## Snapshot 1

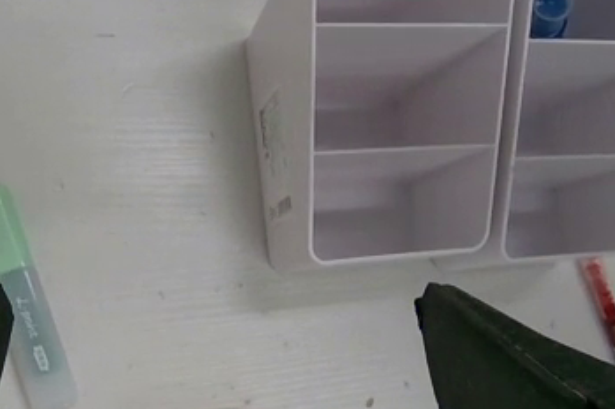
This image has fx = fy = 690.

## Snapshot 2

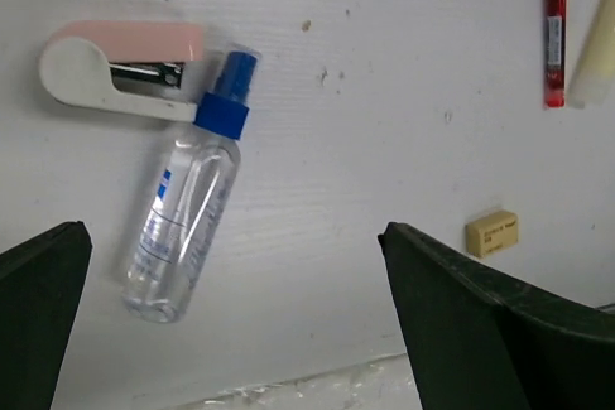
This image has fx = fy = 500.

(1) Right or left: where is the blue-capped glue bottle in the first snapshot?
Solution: right
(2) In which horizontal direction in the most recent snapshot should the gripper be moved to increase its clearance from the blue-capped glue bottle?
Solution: right
